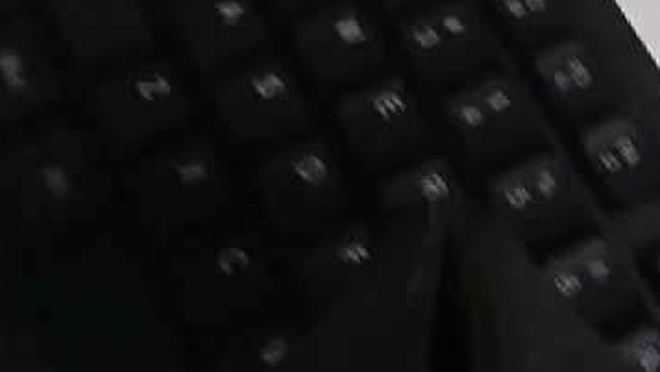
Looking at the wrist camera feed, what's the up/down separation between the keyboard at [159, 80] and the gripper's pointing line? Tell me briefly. Estimate: 1.0 centimetres up.
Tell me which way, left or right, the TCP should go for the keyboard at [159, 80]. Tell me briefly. From what I can see, left.
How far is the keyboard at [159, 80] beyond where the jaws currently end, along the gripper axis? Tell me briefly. 6.1 centimetres.
